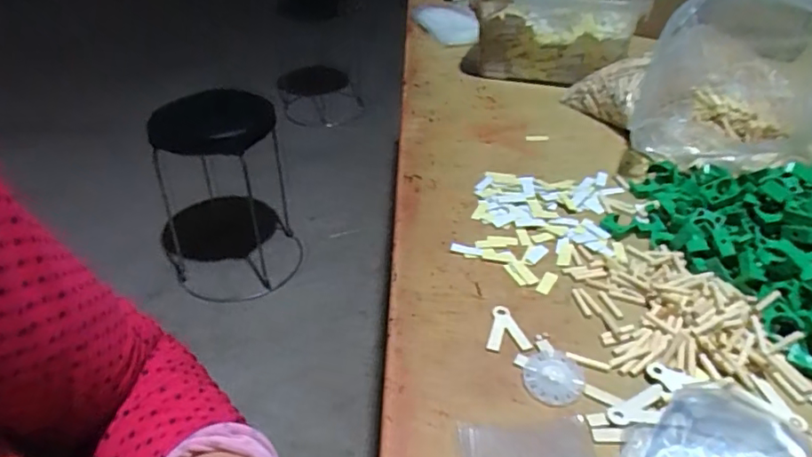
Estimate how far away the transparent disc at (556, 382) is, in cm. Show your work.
Opposite edges: (522, 378), (584, 378)
Actual span ≈ 4.2 cm
Span in pixels = 584 - 522 = 62 px
Focal length ≈ 560 px
Depth = focal length × actual span / span in pixels = 560 × 4.2 / 62 = 37.9 cm
